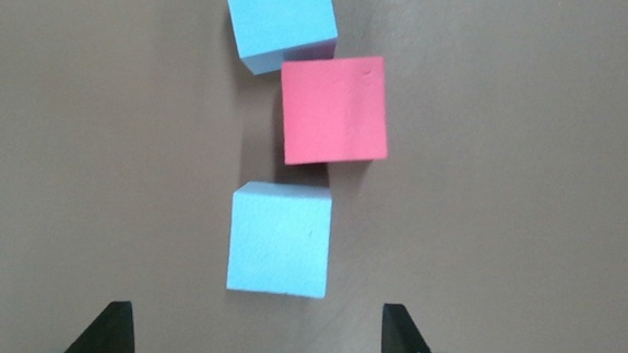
**Please tell me the depth of the light blue block at pixel (x=279, y=238) as seen from the camera.**
25 cm

**Give me the depth of the pink block at pixel (x=332, y=96).**
25 cm

**Before I pick it up, is the pink block at pixel (x=332, y=96) wider than 8 cm? (yes/no)**
no

